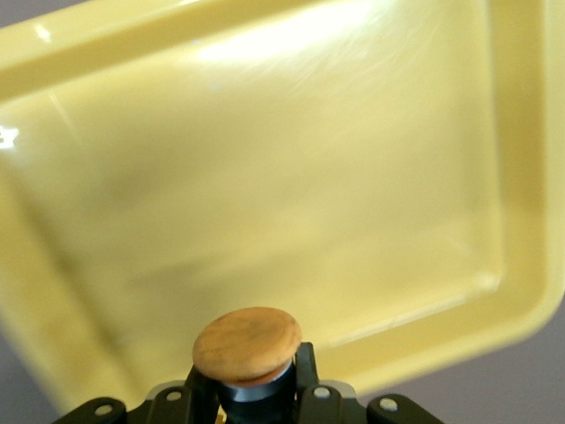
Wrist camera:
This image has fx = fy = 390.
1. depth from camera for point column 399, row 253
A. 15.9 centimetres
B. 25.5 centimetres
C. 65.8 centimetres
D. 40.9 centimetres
B
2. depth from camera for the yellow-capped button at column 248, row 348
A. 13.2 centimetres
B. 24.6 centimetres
A
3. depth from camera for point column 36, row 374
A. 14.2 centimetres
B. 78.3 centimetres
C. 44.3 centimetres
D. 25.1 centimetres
D
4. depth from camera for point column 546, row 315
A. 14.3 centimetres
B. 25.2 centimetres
B
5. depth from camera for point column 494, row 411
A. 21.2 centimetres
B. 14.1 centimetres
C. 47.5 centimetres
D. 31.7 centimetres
D
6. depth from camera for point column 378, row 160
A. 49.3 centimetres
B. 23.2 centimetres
B
